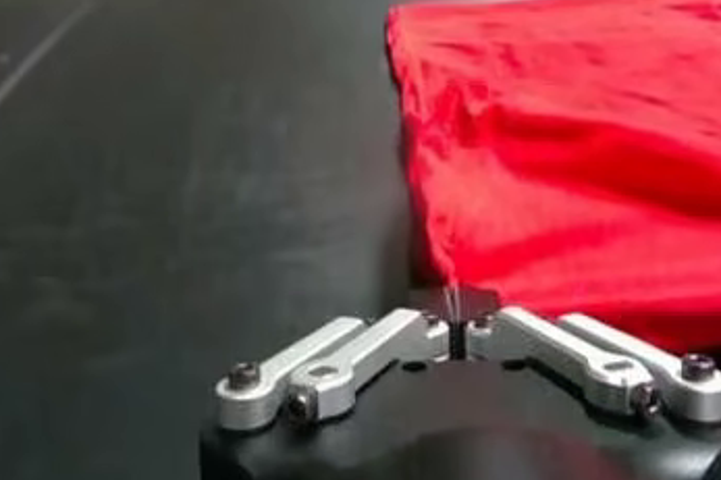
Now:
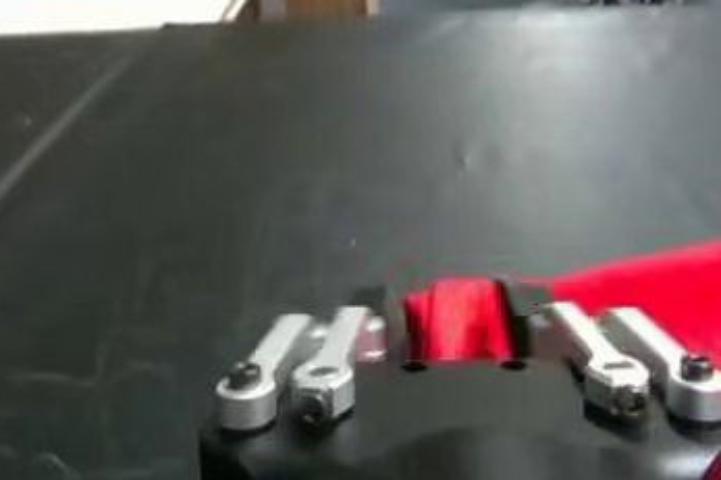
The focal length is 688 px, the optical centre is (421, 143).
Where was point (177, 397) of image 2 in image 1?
[141, 237]
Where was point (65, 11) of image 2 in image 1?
out of view
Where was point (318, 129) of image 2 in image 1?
[260, 48]
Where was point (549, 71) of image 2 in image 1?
out of view
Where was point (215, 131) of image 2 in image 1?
[170, 55]
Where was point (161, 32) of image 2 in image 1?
out of view
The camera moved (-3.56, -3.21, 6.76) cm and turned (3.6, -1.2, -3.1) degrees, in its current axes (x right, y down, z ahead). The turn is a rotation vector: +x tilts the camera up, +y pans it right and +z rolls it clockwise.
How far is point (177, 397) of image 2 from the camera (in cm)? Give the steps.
Same point in image 1: (141, 237)
Lens distortion: small
Corrected for the turn = (141, 237) rotated by (-3.6, 1.2, 3.1) degrees = (149, 265)
Disparity in y = 265 - 397 = -132 px
Pixels from centre = 265 - 143 = 122 px
Depth = (focal length · move down - pixels from centre · move ahead) / disparity = (688 · (-3.21) - 122 · 6.76) / (-132) = (-2208.48 - 824.72) / (-132) = -3033.2 / (-132) = 23.0 cm
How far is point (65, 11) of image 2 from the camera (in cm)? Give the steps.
Same point in image 1: out of view, so can't triangulate
Depth ≈ 61.3 cm
